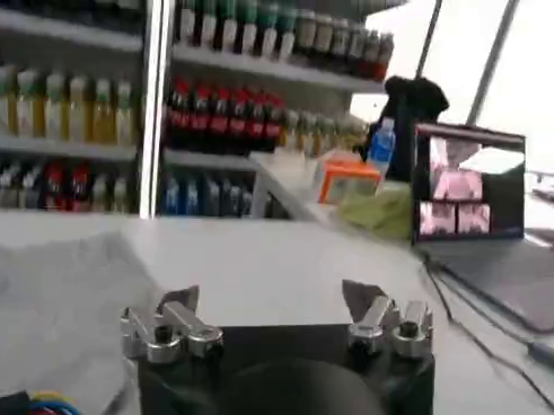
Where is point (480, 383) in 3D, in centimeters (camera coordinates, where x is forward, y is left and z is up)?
(39.9, -21.7, -18.9)

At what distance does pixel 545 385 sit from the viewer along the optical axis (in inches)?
16.36

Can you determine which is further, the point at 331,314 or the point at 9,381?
the point at 331,314

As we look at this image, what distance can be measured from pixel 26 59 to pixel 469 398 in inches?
66.70

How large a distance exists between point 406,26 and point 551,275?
1739mm

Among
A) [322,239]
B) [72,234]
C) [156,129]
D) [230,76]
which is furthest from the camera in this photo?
[230,76]

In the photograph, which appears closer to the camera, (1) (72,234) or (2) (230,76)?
(1) (72,234)

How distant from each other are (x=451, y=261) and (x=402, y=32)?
5.709ft

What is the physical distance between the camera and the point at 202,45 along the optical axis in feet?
4.26

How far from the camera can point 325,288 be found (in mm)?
529

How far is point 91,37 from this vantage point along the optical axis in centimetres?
114.5

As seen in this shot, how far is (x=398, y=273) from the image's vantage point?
2.035ft

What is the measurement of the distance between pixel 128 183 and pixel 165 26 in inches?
22.96

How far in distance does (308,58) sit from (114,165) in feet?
2.89

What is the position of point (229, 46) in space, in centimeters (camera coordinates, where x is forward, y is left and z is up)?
(132.8, 17.0, 56.9)

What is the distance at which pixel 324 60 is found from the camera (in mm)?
1485

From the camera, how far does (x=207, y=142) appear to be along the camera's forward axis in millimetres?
1405

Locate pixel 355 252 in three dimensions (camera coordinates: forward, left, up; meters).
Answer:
(0.667, -0.139, -0.079)

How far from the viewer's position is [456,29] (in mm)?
2251

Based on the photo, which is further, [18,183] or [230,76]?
[230,76]

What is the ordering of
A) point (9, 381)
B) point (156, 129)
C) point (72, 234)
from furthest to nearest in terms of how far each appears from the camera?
point (156, 129) → point (72, 234) → point (9, 381)

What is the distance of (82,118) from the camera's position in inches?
47.92

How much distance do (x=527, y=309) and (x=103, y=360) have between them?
1.866 feet
